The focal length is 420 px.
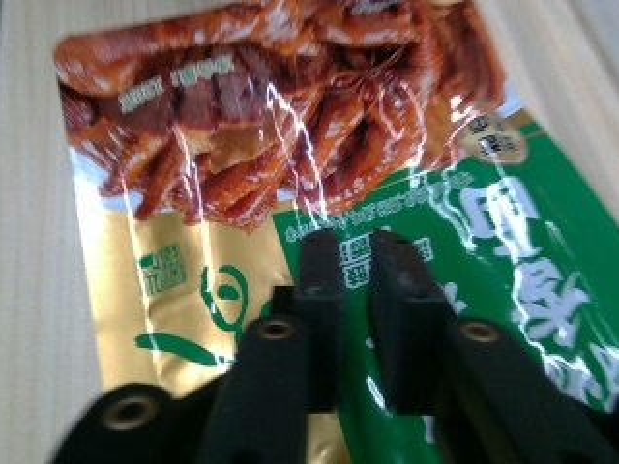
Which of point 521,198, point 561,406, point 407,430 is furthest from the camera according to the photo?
point 521,198

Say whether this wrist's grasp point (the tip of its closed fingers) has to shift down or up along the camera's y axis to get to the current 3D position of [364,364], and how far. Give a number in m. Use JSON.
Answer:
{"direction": "down", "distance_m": 0.020}

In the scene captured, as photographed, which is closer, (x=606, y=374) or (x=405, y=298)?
(x=405, y=298)

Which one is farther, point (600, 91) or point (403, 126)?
point (600, 91)

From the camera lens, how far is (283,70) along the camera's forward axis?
0.143 metres

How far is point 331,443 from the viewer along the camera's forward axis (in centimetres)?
10.5

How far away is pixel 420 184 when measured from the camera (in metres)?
0.126

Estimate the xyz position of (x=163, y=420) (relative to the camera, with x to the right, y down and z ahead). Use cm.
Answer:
(-1.9, 2.5, 5.5)

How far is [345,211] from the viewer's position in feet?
0.409

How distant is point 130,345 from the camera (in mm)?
114

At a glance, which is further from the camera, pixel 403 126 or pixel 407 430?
pixel 403 126

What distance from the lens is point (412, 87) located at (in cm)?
13.8

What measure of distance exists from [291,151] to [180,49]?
6.1cm

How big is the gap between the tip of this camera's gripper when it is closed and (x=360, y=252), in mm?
9

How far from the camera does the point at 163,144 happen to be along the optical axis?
132 mm

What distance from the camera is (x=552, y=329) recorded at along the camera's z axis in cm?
11.3

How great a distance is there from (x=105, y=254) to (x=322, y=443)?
3.18 inches

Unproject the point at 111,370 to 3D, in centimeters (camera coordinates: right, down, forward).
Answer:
(-5.4, 3.7, 11.3)

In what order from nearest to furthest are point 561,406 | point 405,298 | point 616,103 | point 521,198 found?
1. point 561,406
2. point 405,298
3. point 521,198
4. point 616,103

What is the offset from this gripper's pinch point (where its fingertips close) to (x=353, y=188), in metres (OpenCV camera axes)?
(0.004, -0.022, 0.014)

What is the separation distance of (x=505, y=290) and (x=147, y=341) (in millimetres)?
99

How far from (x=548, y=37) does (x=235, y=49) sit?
0.404 ft

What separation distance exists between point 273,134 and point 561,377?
10.7 cm

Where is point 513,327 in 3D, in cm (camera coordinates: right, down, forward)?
(5.5, 2.6, 11.3)

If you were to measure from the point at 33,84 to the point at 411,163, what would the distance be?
0.140 meters

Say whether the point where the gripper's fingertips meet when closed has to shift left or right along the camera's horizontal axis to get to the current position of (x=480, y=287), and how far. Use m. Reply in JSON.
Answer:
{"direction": "right", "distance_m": 0.038}

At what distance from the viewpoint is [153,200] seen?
12.7cm
